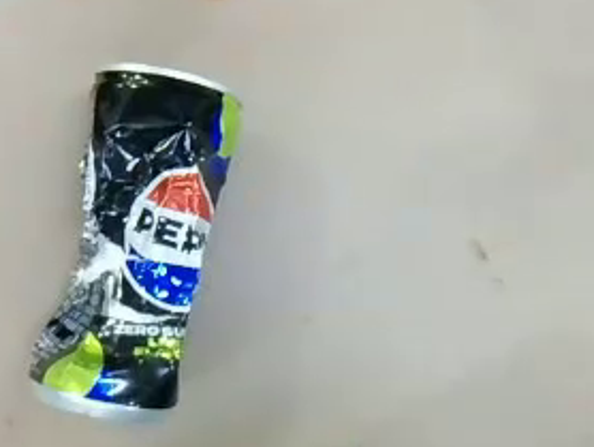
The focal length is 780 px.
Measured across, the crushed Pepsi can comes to 4.1 centimetres.
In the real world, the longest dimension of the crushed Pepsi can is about 11.0 centimetres.
